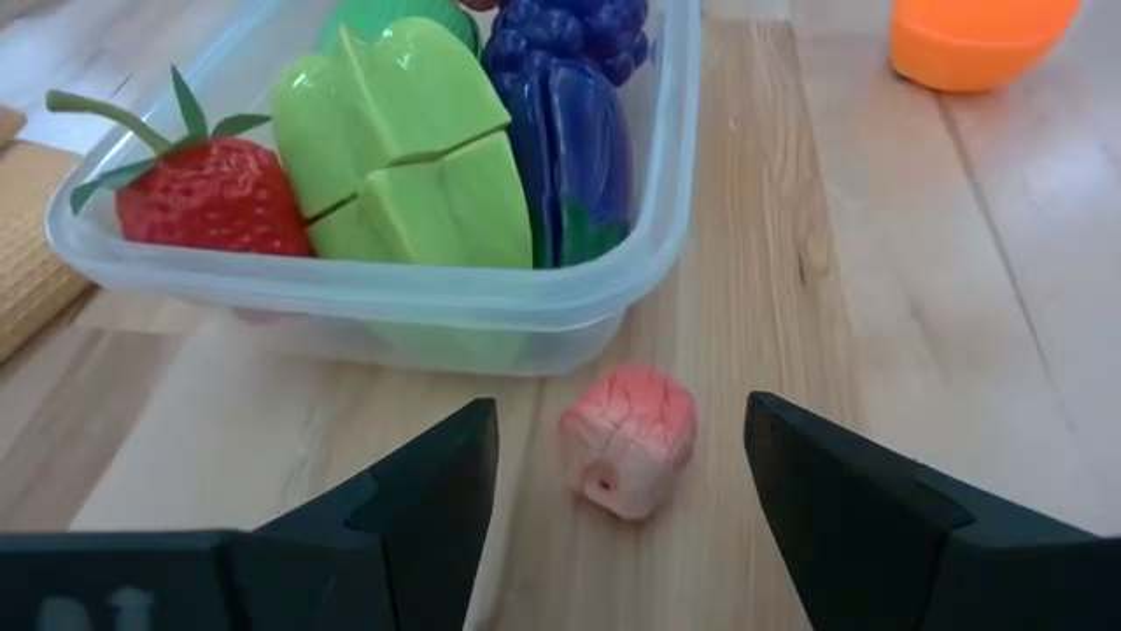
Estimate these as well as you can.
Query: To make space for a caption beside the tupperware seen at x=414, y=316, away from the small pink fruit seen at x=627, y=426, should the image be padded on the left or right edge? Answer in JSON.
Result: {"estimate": "left"}
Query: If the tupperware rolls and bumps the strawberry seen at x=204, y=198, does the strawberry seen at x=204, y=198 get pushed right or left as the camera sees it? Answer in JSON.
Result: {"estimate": "left"}
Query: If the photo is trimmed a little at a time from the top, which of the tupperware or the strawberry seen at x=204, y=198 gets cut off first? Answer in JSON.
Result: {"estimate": "the strawberry"}
